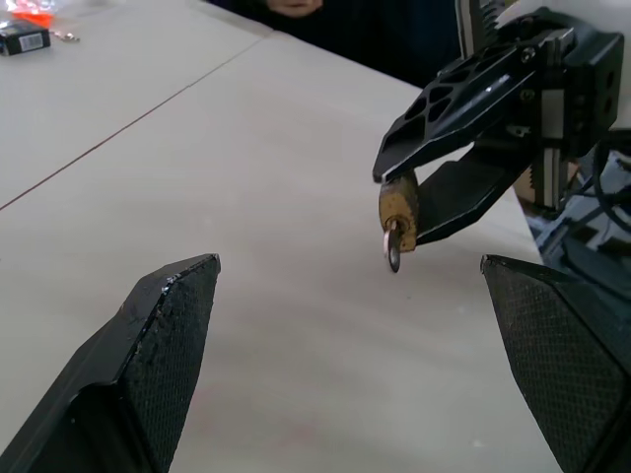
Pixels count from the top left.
Query: Give me the direct distance from the key located at <391, 246> to the padlock located at <398, 204>. Measure in inches. Leave out the unit.
Result: 0.5
Query: Which object lies further away from the lens, the point at <39, 168> or the padlock located at <398, 204>?
Result: point at <39, 168>
Query: Using depth, how far is the point at <39, 168> from the point at <139, 457>? Measure in inches. Leave out the unit.
Result: 9.1
Query: Let me check the distance from the point at <145, 331> to the point at <45, 49>. Measure in inches. Leave out the unit.
Result: 15.1
Query: Depth of the point at <145, 331> from the viewer? Measure in inches. Leave out the unit.
Result: 2.5
Query: which of the point at <139, 457> and the key located at <391, 246> does the camera see from farther away
Result: key located at <391, 246>
Query: depth of the point at <147, 376>
Measure in inches. Leave out the unit.
Result: 2.5
Query: So how far away from us is the point at <286, 31> in this picture? Measure in inches. Leave out the unit.
Result: 25.6
